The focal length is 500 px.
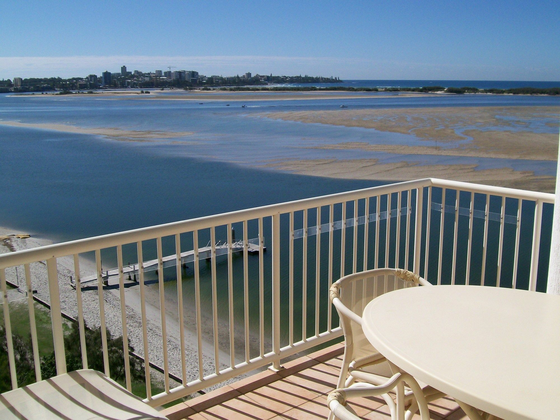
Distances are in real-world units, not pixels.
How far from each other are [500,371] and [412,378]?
0.29 m

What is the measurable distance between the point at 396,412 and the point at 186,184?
19163 millimetres

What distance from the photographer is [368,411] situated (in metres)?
2.55

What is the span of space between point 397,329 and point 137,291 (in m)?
9.64

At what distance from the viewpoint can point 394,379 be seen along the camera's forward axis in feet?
5.24

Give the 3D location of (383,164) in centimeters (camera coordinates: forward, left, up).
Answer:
(2172, -449, 199)

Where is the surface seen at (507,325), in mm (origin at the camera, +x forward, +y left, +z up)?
(1660, -754, -382)

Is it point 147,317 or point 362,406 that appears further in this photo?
point 147,317

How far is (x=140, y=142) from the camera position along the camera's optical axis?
31.7m

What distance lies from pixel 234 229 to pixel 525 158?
1540 cm

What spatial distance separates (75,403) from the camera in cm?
169

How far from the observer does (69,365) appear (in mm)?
5344

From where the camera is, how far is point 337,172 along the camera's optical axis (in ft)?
68.4

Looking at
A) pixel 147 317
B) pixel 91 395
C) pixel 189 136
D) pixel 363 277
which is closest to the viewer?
pixel 91 395

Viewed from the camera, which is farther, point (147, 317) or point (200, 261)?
point (200, 261)

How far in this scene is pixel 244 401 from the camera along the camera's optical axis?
2656 millimetres

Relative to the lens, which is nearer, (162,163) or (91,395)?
(91,395)

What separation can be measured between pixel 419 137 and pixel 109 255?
22.2m

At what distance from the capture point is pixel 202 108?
56.1 m

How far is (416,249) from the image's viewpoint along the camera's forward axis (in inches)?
142

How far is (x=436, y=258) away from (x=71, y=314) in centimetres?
747

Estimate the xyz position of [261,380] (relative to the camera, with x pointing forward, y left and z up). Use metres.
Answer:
(2.87, 0.11, -0.98)

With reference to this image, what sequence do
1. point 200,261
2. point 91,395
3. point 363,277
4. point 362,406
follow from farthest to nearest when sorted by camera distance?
point 200,261, point 362,406, point 363,277, point 91,395
